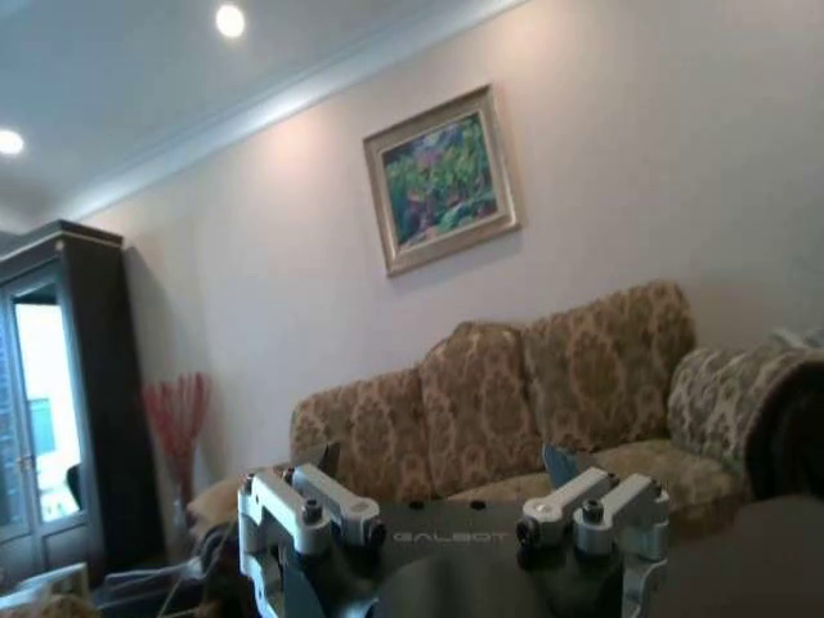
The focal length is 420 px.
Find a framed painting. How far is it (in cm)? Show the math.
Location: (442, 192)
Opposite edges: (374, 193), (506, 167)
Span in pixels = √((506 - 374)² + (193 - 167)²) = 135 px
Physical span ≈ 77.1 cm
Depth = focal length · physical span / span in pixels = 420 · 77.1 / 135 = 239.9 cm
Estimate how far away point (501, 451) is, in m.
1.93
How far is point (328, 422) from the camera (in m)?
2.17
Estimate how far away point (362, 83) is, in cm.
255.7
